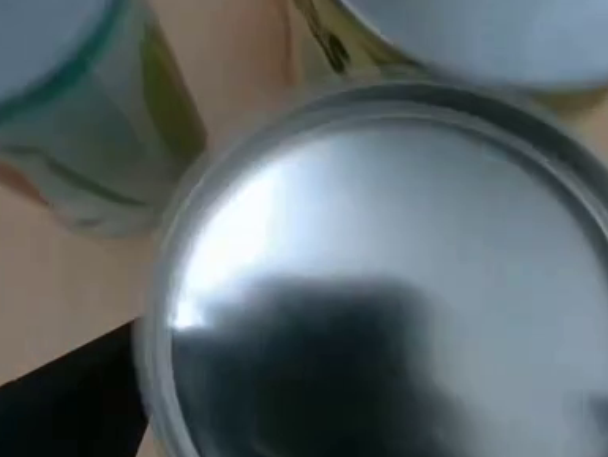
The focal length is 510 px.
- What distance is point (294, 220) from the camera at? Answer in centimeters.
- 6.8 centimeters
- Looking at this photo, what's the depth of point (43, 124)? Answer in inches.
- 3.8 inches
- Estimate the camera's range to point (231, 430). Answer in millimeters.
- 61 millimeters
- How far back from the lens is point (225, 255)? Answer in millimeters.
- 67 millimeters
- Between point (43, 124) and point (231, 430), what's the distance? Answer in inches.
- 2.8 inches
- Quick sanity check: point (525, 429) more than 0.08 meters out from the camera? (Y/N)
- N
